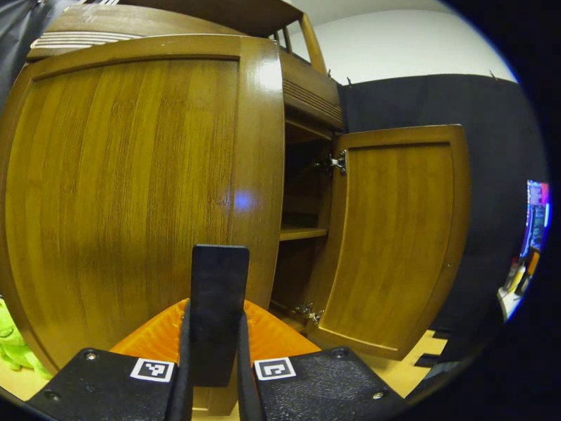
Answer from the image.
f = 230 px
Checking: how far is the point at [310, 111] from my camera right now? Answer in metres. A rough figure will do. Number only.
0.35
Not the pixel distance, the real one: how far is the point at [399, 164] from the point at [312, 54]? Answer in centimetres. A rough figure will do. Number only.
37
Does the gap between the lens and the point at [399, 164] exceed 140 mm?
Yes.
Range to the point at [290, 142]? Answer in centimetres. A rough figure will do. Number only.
47
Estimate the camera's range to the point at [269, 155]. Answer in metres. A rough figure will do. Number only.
0.16
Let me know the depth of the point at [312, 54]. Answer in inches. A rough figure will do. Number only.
17
